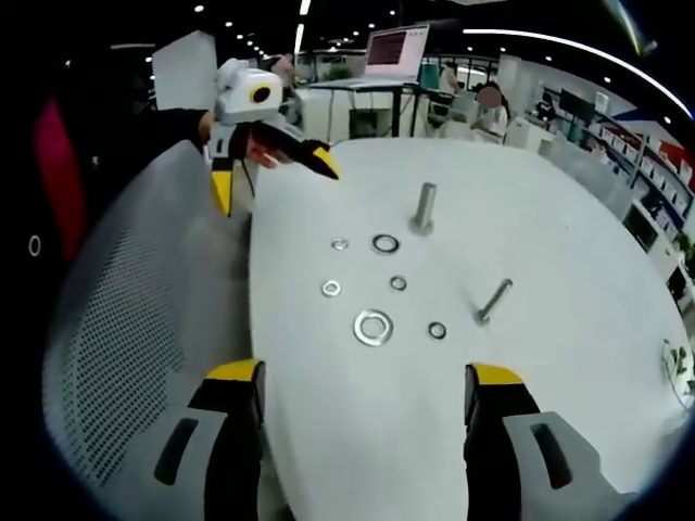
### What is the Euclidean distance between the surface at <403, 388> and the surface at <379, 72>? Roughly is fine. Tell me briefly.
Straight line: 99 cm.

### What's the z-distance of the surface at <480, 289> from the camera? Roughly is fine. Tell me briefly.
It's roughly 24 cm from the lens.

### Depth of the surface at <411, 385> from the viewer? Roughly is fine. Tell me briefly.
Depth: 17 cm.

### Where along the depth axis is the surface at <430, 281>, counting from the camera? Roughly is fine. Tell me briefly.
About 24 cm from the camera.

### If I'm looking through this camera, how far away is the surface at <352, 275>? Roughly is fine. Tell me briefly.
25 cm.

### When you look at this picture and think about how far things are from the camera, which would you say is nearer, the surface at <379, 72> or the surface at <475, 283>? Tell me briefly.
The surface at <475, 283> is closer.

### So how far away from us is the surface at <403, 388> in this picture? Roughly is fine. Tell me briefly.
The depth is 17 cm.

